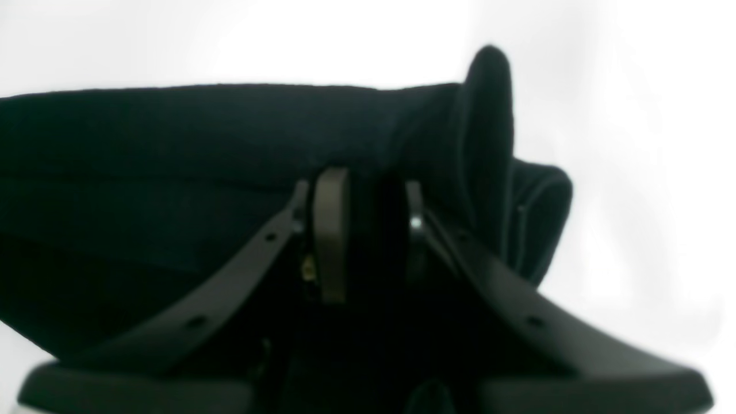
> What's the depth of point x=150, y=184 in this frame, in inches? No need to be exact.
5 in.
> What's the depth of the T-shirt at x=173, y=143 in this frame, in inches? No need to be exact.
5 in.
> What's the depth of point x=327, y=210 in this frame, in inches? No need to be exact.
4 in.
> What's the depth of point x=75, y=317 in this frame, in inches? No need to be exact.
5 in.
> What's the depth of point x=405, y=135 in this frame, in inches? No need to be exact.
4 in.
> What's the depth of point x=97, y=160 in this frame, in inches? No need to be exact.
5 in.
